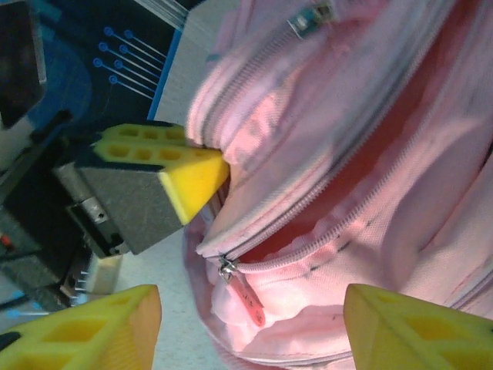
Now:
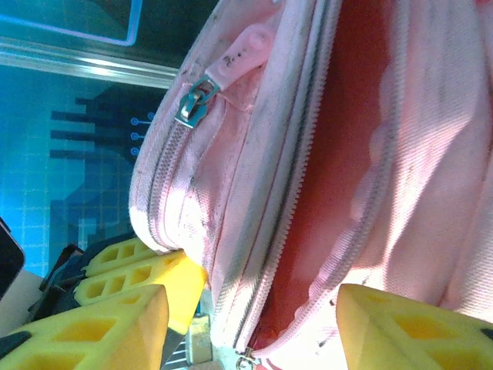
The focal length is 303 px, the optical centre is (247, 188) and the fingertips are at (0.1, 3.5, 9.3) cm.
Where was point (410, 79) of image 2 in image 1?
[456, 80]
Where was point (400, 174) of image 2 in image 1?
[423, 143]
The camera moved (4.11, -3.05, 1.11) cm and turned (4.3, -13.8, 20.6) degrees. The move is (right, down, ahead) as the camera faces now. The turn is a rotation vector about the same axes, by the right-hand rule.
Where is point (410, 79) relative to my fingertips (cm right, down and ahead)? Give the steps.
Match in image 1: (456, 80)
Lens distortion: small
With the camera's turn undone = (456, 80) rotated by (-4.3, 13.8, -20.6) degrees = (512, -6)
Parallax in x = 512 - 410 = 102 px
Pixels from centre = 512 - 247 = 265 px
Depth = (focal length × move right - pixels from centre × move ahead) / parallax = (303 × 4.11 - 265 × 1.11) / 102 = (1245.33 - 294.15) / 102 = 951.18 / 102 = 9.3 cm
Right of the camera = (x - centre x) × depth / focal length = (410 - 247) × 9.3 / 303 = 5.0 cm
Down from the camera = (y - centre y) × depth / focal length = (79 - 188) × 9.3 / 303 = -3.3 cm
From the fingertips = (right, down, depth) - fingertips = (5.0, -3.3, 9.3) - (0.1, 3.5, 9.3) = (4.9, -6.8, 0.0) cm
Between the fingers? no
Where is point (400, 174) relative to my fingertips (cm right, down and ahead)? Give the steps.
Match in image 1: (423, 143)
Lens distortion: small
With the camera's turn undone = (423, 143) rotated by (-4.3, 13.8, -20.6) degrees = (502, 76)
Parallax in x = 502 - 400 = 102 px
Pixels from centre = 502 - 247 = 255 px
Depth = (focal length × move right - pixels from centre × move ahead) / parallax = (303 × 4.11 - 255 × 1.11) / 102 = (1245.33 - 283.05) / 102 = 962.28 / 102 = 9.4 cm
Right of the camera = (x - centre x) × depth / focal length = (400 - 247) × 9.4 / 303 = 4.7 cm
Down from the camera = (y - centre y) × depth / focal length = (174 - 188) × 9.4 / 303 = -0.4 cm
From the fingertips = (right, down, depth) - fingertips = (4.7, -0.4, 9.4) - (0.1, 3.5, 9.3) = (4.6, -3.9, 0.1) cm
Between the fingers? no
